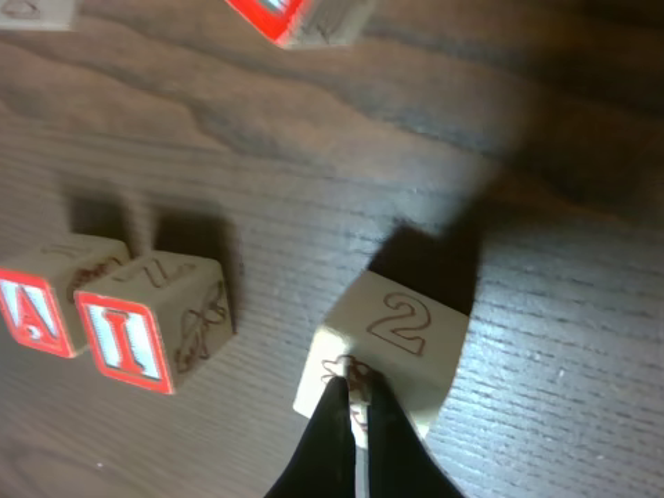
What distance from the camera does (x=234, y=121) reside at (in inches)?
4.75

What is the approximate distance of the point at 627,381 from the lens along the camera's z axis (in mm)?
102

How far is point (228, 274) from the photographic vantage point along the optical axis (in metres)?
0.143

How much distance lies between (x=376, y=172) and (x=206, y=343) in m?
0.075

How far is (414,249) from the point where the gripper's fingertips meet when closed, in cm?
4.3

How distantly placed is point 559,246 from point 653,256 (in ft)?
0.059

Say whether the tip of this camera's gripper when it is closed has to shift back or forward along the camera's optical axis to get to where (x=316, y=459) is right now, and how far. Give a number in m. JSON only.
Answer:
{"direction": "back", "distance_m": 0.032}

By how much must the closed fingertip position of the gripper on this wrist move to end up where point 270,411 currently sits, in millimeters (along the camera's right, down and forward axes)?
(-24, 23, 65)

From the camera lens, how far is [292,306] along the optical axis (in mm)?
137

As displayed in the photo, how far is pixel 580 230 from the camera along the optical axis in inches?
3.72

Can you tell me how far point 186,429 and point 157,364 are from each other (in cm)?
7.5

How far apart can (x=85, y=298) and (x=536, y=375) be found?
0.407 feet

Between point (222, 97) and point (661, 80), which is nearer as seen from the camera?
point (661, 80)

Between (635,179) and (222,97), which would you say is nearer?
(635,179)

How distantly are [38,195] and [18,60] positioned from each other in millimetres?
48

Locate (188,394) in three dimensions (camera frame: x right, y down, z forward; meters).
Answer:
(-0.056, 0.057, 0.176)

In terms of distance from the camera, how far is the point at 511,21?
3.37 inches

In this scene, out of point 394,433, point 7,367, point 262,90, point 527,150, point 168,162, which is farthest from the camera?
point 7,367

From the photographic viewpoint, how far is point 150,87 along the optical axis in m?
0.128

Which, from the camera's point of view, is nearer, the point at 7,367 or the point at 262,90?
the point at 262,90

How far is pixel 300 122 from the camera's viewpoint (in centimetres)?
11.3

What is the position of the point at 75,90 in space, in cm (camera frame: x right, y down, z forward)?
(-7.9, -4.9, 14.0)

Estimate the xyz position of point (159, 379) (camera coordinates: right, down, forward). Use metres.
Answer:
(-0.049, 0.037, 0.128)

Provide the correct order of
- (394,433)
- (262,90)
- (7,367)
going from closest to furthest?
(394,433) → (262,90) → (7,367)

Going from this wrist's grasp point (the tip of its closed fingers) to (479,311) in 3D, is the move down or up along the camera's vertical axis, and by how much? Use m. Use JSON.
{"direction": "up", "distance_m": 0.019}

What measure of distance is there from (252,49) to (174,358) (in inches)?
3.36

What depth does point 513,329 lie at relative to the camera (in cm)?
10.9
